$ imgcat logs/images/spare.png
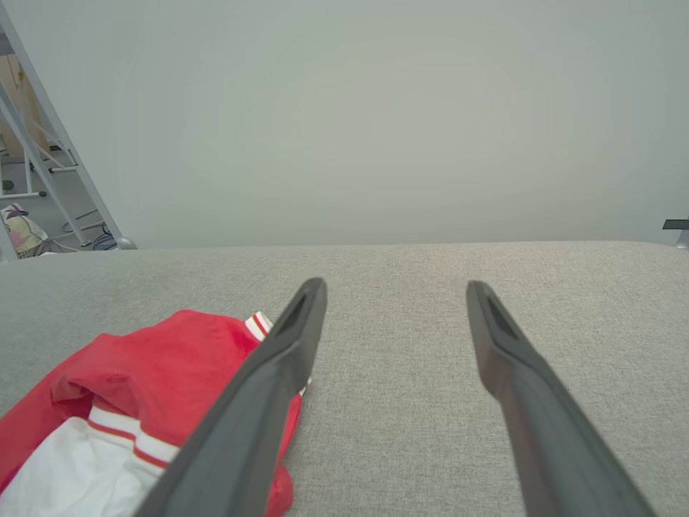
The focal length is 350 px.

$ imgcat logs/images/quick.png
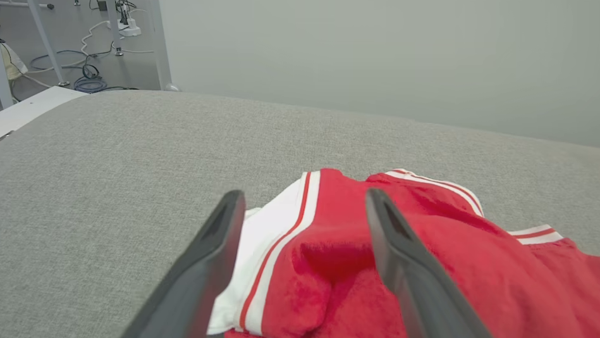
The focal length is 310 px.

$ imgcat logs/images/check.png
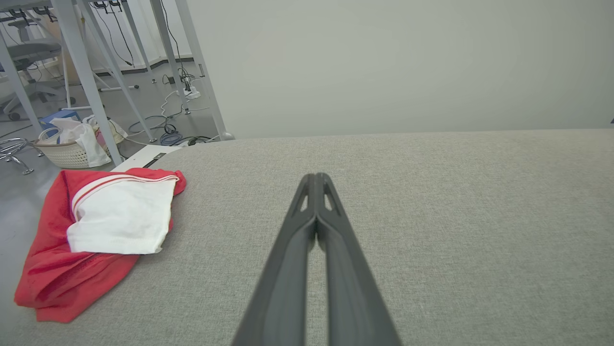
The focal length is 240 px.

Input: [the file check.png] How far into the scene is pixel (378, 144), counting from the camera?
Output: 42.3cm
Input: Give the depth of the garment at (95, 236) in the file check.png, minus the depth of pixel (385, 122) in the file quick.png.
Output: -17.5cm
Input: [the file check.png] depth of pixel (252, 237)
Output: 27.4cm
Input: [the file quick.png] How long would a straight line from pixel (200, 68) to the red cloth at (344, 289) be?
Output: 61.9cm
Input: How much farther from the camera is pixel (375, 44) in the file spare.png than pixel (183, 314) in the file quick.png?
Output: 46.4cm
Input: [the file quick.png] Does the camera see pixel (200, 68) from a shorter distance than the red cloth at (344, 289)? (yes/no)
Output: No
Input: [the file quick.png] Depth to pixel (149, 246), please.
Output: 21.6cm
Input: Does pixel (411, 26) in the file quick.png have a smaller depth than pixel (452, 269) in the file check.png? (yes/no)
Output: No
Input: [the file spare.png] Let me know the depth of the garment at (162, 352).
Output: 26.4cm
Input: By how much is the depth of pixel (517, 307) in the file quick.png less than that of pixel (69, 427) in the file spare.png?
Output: 8.5cm
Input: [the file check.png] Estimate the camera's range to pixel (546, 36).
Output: 50.9cm
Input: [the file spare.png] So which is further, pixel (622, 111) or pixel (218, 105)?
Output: Pixel (218, 105)
